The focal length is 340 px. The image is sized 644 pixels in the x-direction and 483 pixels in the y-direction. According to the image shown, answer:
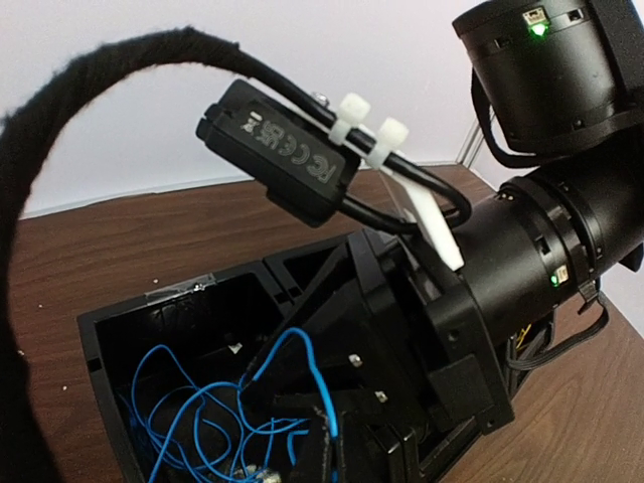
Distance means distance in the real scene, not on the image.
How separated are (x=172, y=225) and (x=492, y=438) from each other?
366 mm

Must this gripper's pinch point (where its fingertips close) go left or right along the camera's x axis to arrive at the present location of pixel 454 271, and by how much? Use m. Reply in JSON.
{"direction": "right", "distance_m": 0.042}

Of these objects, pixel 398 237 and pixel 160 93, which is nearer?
pixel 398 237

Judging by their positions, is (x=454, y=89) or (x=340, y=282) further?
(x=454, y=89)

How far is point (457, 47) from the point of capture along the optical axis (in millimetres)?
472

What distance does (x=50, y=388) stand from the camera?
173 millimetres

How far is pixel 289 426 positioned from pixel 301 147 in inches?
7.01

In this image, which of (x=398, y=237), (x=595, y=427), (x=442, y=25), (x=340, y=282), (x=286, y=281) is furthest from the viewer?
(x=442, y=25)

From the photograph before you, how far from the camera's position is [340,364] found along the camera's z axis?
11.4 centimetres

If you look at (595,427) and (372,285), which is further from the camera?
(595,427)

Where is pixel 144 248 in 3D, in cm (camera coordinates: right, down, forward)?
(-18.0, -0.4, 29.4)

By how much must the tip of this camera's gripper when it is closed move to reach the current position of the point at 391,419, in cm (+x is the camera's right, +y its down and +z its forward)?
(2.3, 1.3, 2.8)

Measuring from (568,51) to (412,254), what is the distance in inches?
3.47

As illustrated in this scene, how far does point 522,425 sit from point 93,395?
1.164 ft

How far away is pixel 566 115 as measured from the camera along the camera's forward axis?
0.087 metres

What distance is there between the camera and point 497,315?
0.106 metres

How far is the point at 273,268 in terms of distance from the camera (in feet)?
0.688

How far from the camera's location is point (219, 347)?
239 millimetres

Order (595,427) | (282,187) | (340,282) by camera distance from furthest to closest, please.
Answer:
(595,427), (340,282), (282,187)

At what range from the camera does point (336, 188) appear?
0.322ft

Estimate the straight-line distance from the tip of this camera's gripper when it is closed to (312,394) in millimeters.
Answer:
41

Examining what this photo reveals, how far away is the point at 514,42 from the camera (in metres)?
0.084

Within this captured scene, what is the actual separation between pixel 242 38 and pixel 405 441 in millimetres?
394

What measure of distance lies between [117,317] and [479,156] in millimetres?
716

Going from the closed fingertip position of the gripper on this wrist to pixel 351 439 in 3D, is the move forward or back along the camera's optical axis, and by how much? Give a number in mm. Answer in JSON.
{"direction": "back", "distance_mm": 18}

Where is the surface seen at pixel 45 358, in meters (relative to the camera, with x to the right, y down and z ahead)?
(-0.218, 0.082, 0.186)

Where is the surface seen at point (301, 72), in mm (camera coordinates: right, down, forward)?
(-37, -224, 384)
